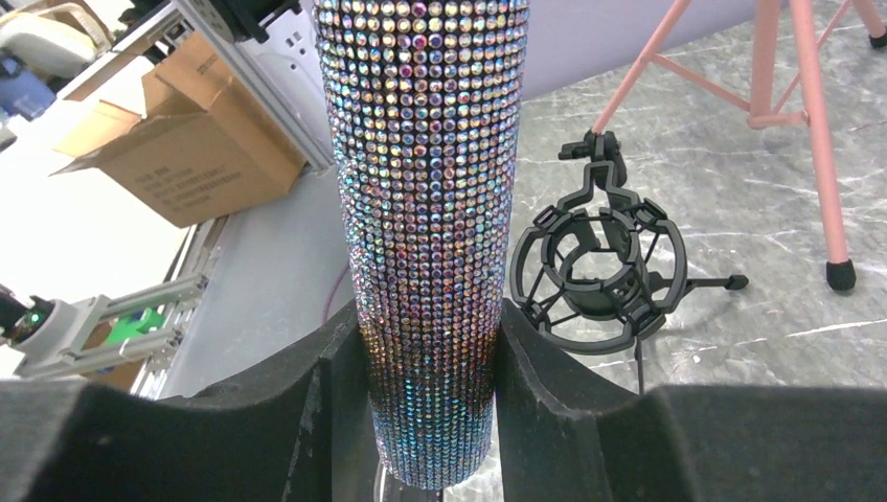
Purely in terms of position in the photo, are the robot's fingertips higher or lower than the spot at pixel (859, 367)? Higher.
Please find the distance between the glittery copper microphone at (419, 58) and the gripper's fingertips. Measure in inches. Approximately 3.6 inches.
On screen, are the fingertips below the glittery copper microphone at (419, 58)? Yes.
